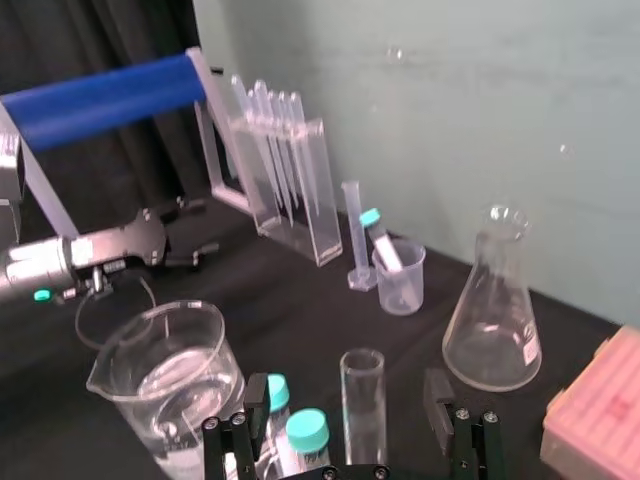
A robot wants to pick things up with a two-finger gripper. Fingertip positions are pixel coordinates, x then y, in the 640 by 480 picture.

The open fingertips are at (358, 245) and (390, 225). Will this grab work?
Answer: Yes

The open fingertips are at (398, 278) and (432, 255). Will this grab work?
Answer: No

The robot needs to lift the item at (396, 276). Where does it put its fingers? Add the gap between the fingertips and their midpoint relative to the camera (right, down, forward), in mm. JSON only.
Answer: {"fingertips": [[350, 237], [390, 218]], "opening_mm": 68, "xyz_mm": [64, -25, 536]}

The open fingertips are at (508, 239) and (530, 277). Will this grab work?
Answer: Yes

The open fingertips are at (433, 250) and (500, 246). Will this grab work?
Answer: No

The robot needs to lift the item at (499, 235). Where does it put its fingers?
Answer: [[458, 264], [547, 255]]

